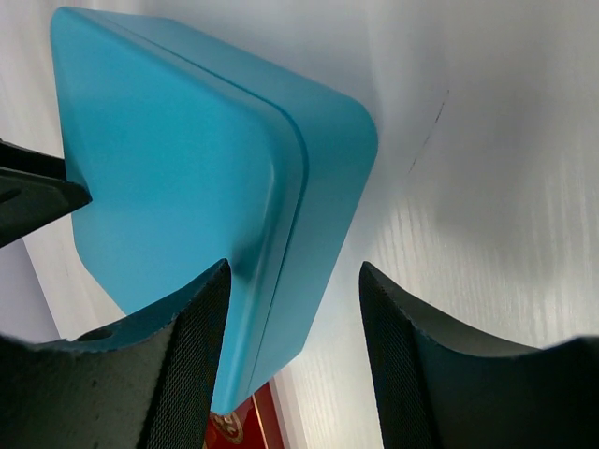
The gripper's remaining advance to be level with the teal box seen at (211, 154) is 1.2in.
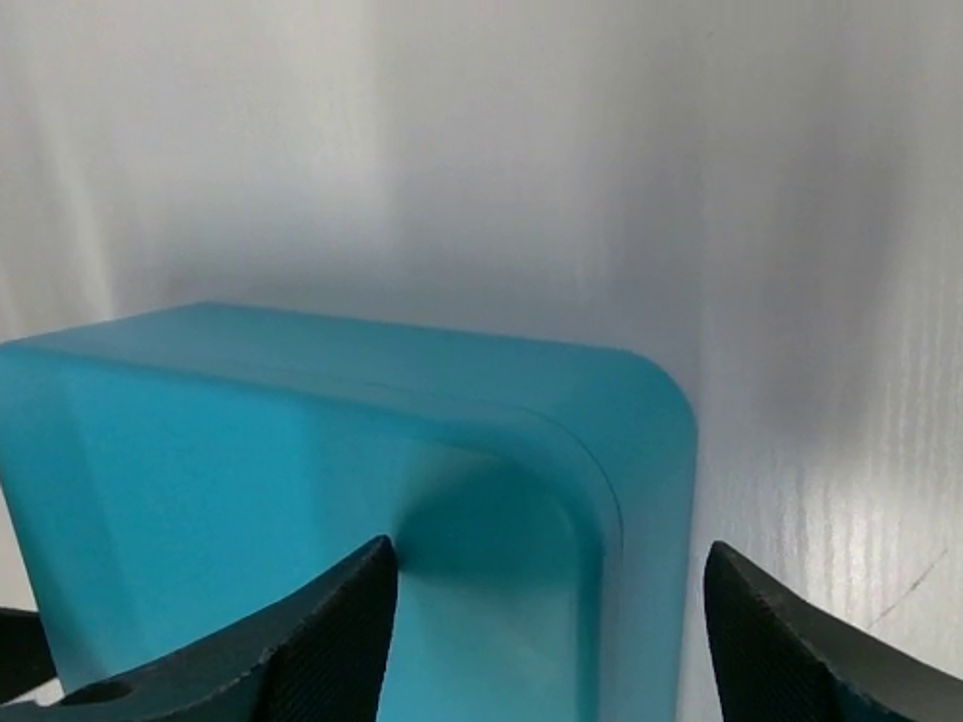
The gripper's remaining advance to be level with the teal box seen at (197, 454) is 1.1in.
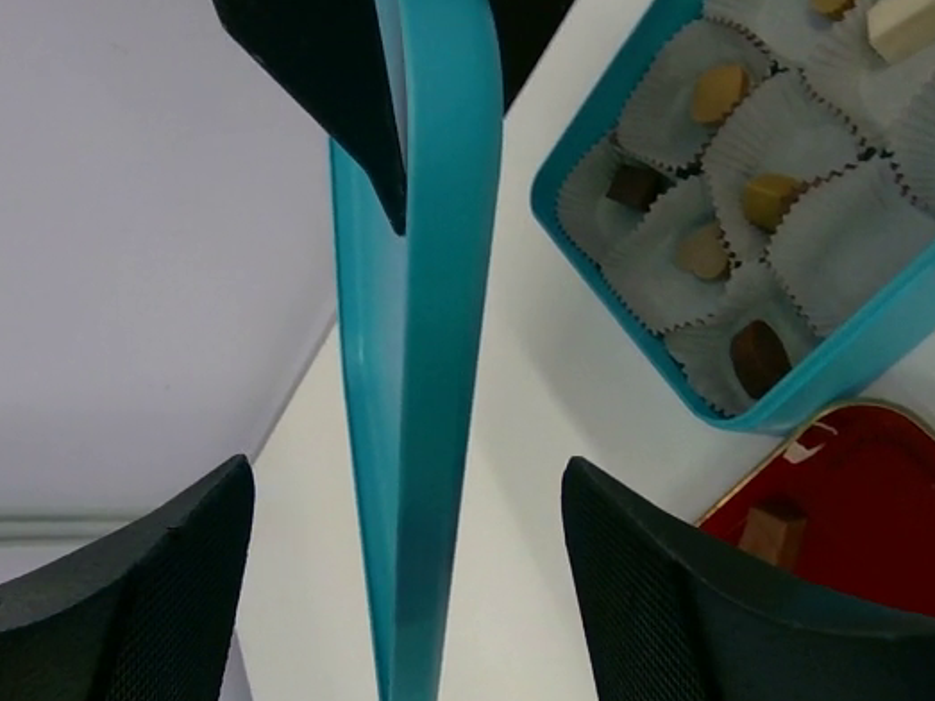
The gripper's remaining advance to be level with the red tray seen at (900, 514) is 2.2in.
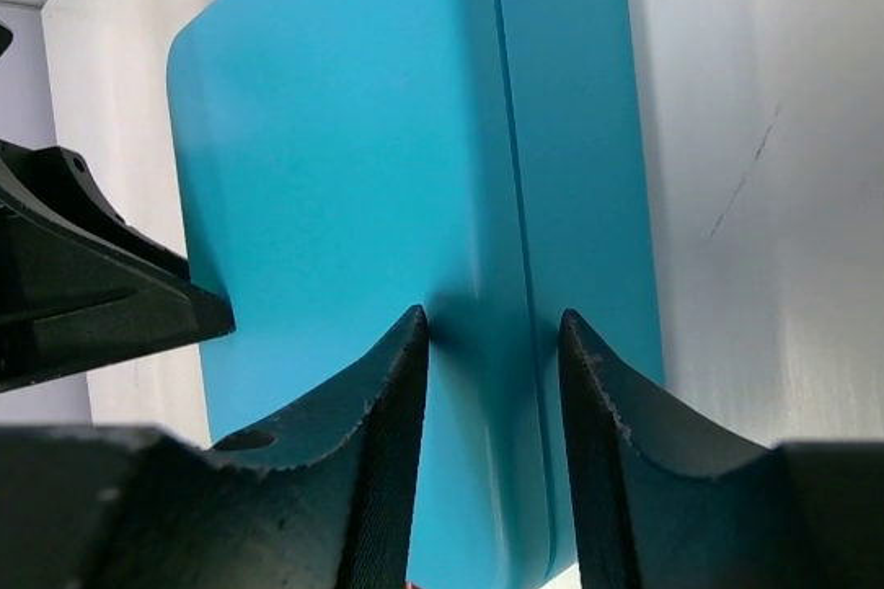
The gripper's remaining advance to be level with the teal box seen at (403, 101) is 1.7in.
